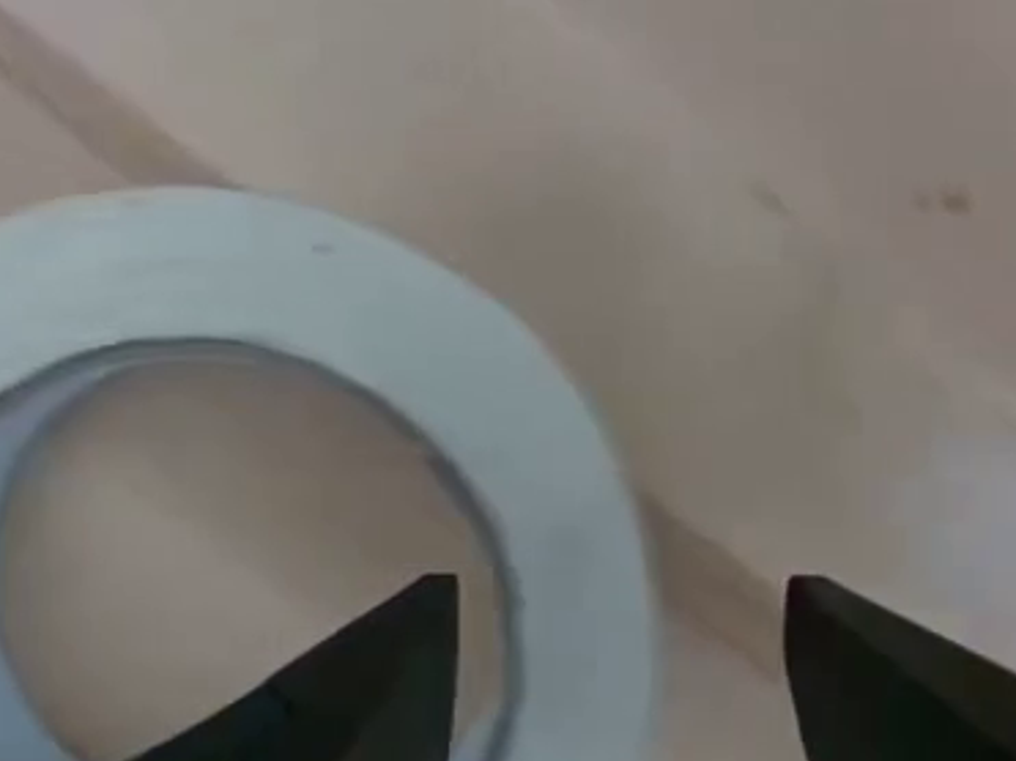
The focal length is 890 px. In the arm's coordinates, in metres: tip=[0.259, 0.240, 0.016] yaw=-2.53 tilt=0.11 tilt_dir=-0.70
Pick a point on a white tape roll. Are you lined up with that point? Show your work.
White tape roll: pixel (113, 280)
Going straight down, the gripper lands at: (620, 586)
Gap right in the image ≈ -0.060 m
Gap up in the image ≈ 0.038 m
Image right, in the arm's axes = (cos(yaw), sin(yaw)) = (cos(-2.53), sin(-2.53)) = (-0.819, -0.574)
Image up, in the arm's axes = (-sin(yaw), cos(yaw)) = (0.574, -0.819)
Move = gap right * image right + gap up * image up = -0.060 * (-0.819, -0.574) + 0.038 * (0.574, -0.819) = (0.071, 0.003) m
New position = tip + move = (0.259, 0.240) + (0.071, 0.003) = (0.330, 0.243) m
Length of the move = sqrt(0.071^2 + 0.003^2) = 0.071 m
Lined up (within 0.02 m)? 0.071 >= 0.02, so no
